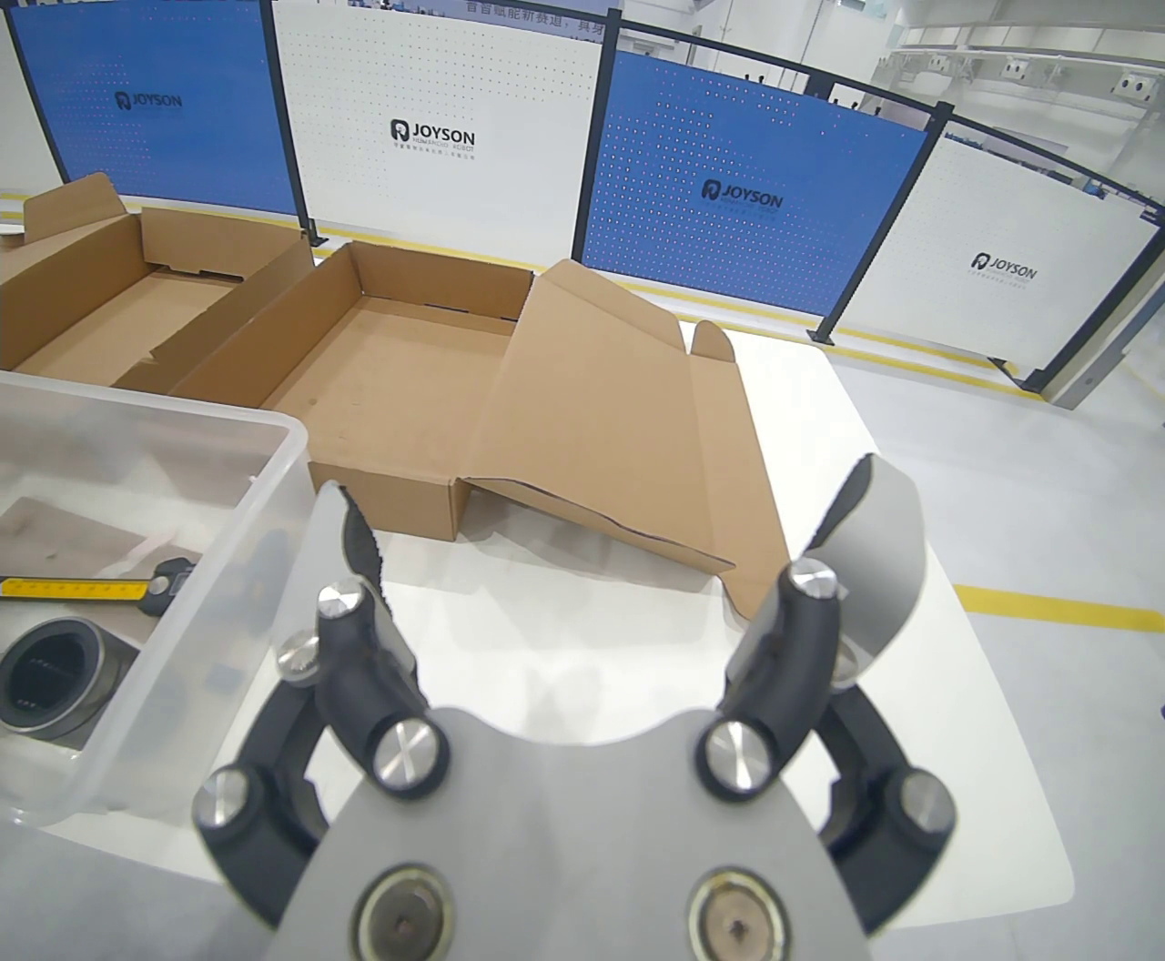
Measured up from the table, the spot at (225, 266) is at 2.4 centimeters.
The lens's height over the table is 28.3 centimeters.
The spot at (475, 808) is 21.2 centimeters above the table.
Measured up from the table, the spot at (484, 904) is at 21.4 centimeters.
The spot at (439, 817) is 21.2 centimeters above the table.
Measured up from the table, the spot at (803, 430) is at 0.0 centimeters.
